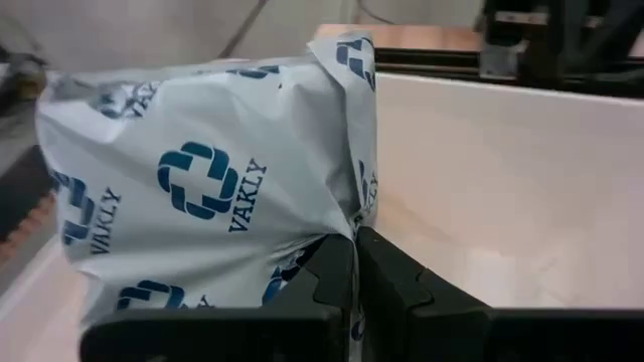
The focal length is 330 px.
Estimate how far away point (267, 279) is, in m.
0.104
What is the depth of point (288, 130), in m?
0.096
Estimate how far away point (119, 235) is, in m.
0.096
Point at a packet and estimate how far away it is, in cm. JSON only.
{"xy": [212, 181], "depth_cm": 9.6}
